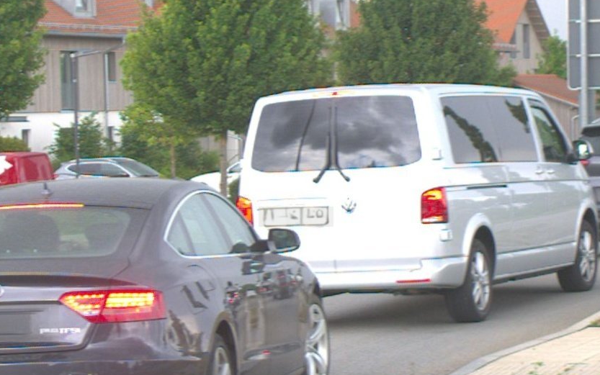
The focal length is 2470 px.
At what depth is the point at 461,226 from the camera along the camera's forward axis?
19.4 meters

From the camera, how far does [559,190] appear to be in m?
21.6

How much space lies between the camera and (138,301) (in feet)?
36.1

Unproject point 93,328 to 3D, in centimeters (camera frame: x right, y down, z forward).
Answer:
(-92, 63, 1097)

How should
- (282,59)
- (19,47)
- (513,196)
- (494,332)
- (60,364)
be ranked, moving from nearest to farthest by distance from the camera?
(60,364), (494,332), (513,196), (19,47), (282,59)

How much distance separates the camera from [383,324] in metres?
20.4

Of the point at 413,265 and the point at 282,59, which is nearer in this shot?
the point at 413,265

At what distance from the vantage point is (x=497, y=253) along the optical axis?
2014 cm

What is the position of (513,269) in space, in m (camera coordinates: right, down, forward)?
(1.75, 0.67, 20.43)

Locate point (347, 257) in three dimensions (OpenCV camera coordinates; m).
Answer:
(0.37, 0.55, 19.51)

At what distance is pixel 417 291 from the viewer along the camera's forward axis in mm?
19524

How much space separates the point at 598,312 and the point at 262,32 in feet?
102

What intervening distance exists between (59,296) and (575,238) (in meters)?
11.6

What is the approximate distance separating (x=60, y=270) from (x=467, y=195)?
8.67 meters

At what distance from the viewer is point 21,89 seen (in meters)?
41.2

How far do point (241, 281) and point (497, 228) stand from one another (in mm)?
8066

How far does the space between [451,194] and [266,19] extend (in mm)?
32660

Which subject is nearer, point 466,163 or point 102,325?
point 102,325

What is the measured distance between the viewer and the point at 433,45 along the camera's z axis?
206 ft

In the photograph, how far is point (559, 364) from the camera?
16.1 meters

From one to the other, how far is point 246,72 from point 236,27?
0.95m

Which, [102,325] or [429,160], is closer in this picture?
[102,325]

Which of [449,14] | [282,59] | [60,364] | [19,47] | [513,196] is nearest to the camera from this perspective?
[60,364]
